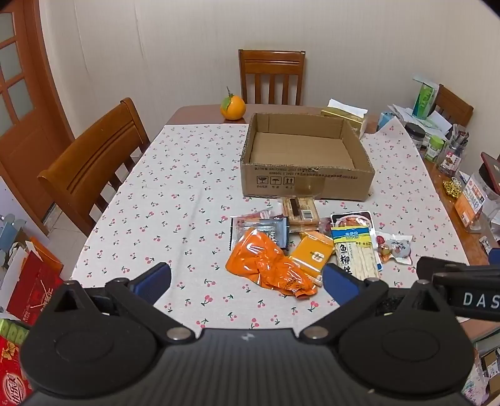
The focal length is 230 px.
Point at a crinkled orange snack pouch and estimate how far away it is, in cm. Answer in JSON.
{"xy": [256, 258], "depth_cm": 32.5}
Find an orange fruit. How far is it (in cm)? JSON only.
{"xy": [233, 107], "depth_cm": 66.3}
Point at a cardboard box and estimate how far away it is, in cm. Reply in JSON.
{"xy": [301, 155], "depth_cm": 53.4}
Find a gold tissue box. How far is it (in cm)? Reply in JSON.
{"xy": [358, 123], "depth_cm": 57.8}
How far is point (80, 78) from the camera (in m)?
1.260
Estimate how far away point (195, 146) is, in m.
0.595
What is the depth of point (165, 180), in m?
0.504
